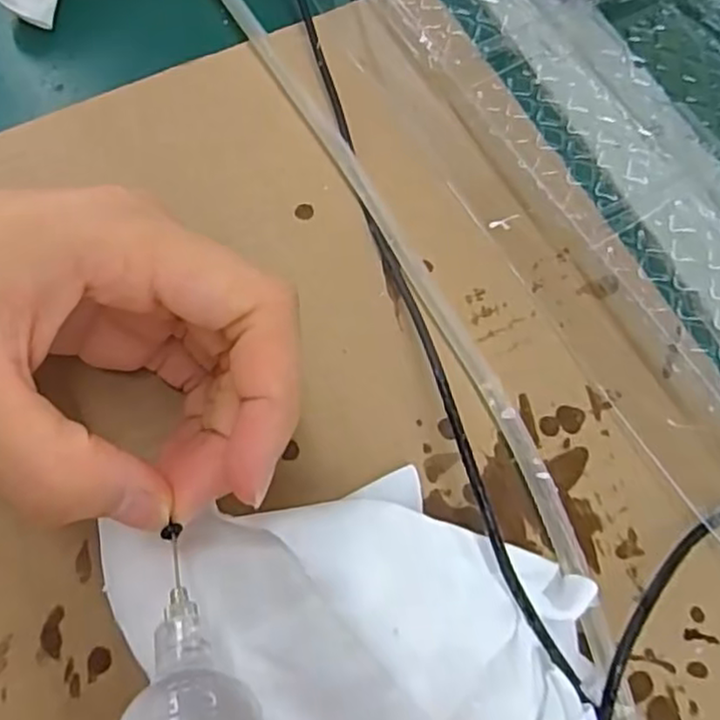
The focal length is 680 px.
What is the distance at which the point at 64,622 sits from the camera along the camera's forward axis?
0.580 feet

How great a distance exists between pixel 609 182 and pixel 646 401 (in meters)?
0.072

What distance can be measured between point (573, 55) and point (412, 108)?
68mm

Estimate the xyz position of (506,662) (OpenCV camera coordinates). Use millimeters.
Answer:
(32, 68, 177)

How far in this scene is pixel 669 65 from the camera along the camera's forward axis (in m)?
0.256

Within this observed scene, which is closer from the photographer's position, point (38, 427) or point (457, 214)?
point (38, 427)

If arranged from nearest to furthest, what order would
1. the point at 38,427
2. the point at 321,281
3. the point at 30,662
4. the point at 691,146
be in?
the point at 38,427
the point at 30,662
the point at 321,281
the point at 691,146

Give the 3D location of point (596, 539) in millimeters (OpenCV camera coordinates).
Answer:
(62, 46, 206)

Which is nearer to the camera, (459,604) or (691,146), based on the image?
(459,604)

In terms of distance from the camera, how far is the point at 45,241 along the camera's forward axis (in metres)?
0.129

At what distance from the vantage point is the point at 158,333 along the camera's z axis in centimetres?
17.1

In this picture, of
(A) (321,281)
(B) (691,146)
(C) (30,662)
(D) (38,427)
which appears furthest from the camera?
(B) (691,146)

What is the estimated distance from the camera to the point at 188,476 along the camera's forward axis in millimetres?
152

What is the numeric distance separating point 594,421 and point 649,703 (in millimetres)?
70

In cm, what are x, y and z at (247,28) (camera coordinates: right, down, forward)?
(-4.1, -12.1, 22.9)

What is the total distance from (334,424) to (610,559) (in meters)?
0.082

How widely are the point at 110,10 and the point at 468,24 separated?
137 mm

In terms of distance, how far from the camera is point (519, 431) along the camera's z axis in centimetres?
20.2

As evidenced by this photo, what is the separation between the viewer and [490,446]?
208mm

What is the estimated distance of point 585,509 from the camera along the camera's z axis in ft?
0.680

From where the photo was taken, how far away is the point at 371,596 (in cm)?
16.9

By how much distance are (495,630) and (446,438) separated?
1.97 inches

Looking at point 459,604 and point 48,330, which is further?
point 459,604
